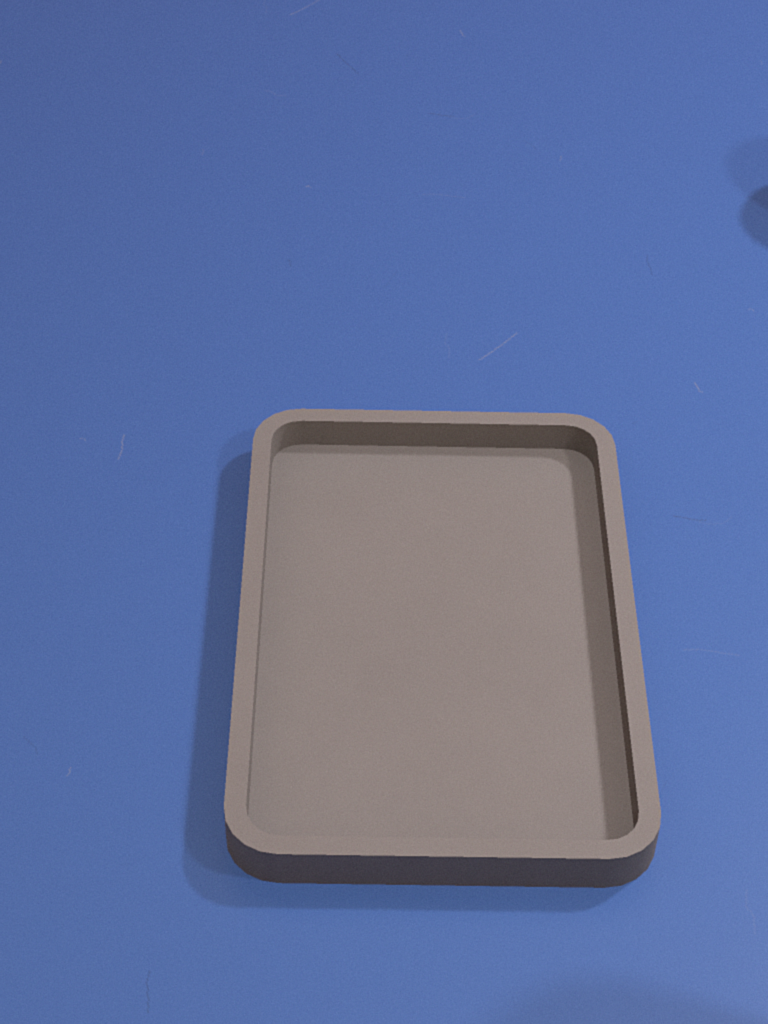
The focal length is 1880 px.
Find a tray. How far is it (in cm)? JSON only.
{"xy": [438, 656], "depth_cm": 59.8}
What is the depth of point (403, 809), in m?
0.555
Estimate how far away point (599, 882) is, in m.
0.538
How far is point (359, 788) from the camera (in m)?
0.560
